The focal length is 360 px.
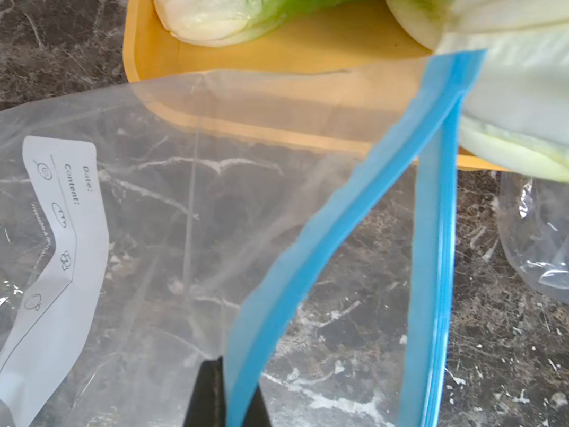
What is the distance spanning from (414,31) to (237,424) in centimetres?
35.7

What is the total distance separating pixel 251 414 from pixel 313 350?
255 mm

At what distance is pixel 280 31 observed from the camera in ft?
1.08

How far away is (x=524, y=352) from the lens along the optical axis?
0.37m

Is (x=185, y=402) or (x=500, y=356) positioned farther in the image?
(x=500, y=356)

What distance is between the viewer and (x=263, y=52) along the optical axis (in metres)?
0.32

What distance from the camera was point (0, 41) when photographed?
10.57 inches

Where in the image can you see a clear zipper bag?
[149, 257]

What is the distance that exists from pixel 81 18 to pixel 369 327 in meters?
0.37

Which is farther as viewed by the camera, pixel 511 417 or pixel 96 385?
pixel 511 417

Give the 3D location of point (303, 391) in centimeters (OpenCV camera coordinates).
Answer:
(1.2, 13.6, 31.6)

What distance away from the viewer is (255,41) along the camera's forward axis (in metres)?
0.32

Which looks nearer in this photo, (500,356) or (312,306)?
(312,306)

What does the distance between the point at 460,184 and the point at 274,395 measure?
0.810 ft

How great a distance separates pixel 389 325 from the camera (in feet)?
1.11

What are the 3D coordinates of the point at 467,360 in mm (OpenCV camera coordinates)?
(154, 117, 356)

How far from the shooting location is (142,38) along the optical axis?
246 millimetres

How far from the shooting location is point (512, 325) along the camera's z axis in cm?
37.0
